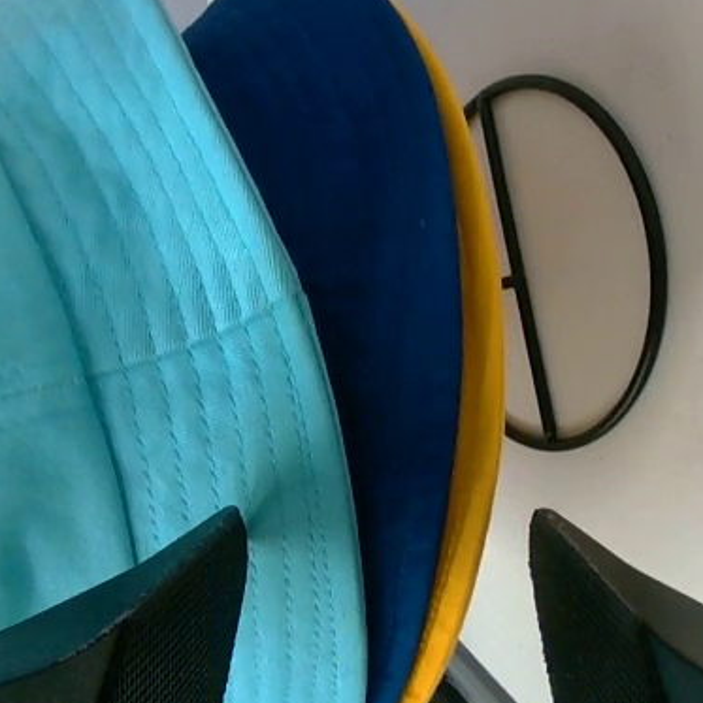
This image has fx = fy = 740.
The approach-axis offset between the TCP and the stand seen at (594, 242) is 13.4 cm.
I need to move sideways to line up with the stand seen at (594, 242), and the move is 7.3 cm to the right.
